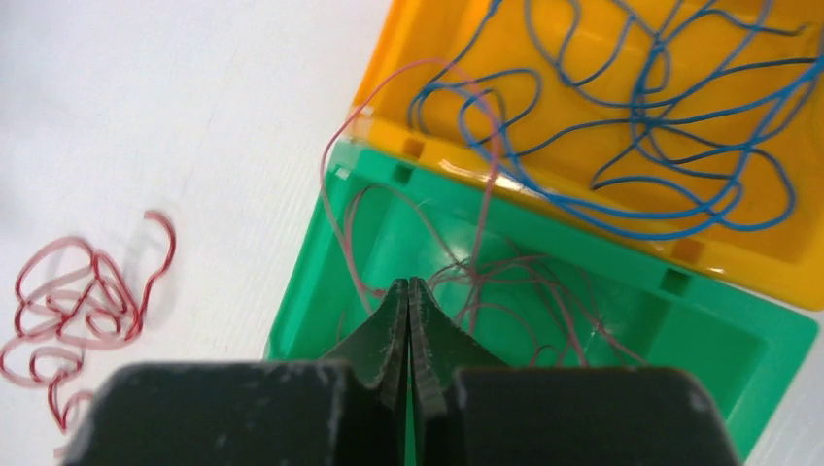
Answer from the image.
how far is the yellow bin located at <768, 259> off the gripper centerline, left or right? A rough figure will do. Answer: 10 cm to the right
